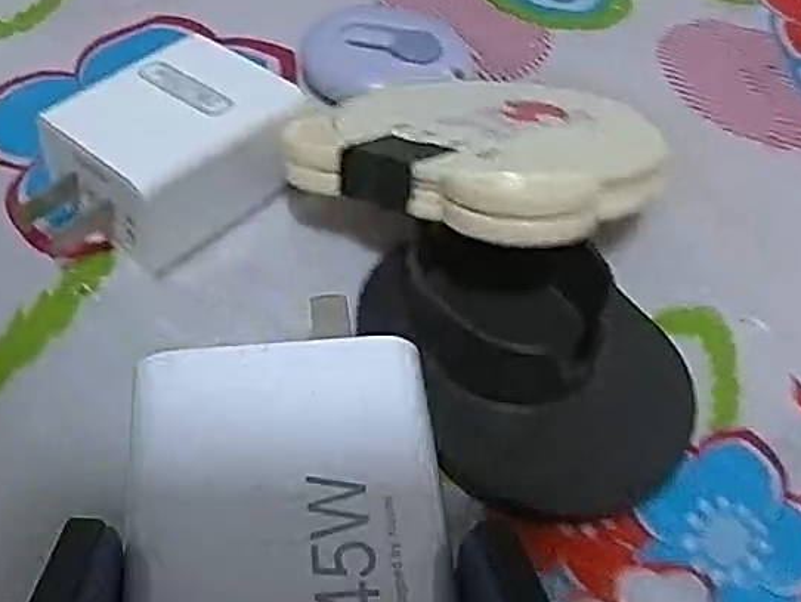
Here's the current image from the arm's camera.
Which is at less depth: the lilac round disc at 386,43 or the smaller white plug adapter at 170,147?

smaller white plug adapter

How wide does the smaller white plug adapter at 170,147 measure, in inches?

2.1

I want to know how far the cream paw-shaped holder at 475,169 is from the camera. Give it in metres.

0.159

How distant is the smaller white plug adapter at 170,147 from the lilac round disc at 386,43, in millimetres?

78

